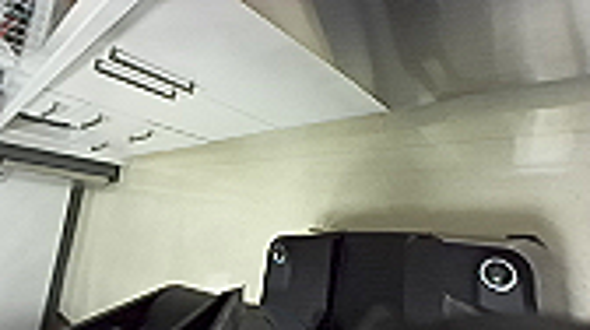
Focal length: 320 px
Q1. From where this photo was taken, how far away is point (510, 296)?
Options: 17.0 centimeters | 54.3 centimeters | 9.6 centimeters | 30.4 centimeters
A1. 54.3 centimeters

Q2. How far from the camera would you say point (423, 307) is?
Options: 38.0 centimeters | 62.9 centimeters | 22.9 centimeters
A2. 62.9 centimeters

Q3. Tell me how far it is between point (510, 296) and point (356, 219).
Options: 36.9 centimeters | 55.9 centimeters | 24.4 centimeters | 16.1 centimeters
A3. 55.9 centimeters

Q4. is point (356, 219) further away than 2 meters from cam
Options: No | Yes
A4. No

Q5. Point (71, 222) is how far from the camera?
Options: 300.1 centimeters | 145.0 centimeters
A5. 300.1 centimeters

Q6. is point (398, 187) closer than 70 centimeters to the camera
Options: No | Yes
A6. No

